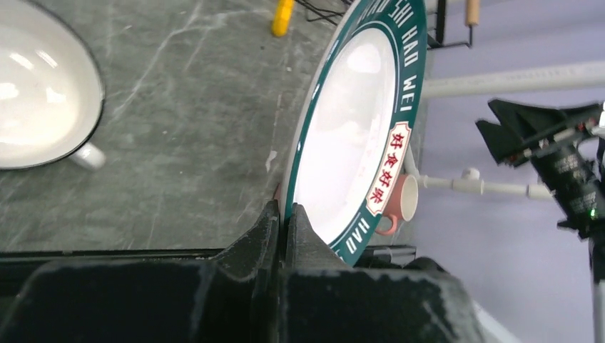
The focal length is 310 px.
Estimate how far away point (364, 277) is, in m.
0.03
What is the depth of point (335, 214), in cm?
23.5
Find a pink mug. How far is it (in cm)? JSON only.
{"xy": [399, 210], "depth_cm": 52.6}
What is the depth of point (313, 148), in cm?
17.8
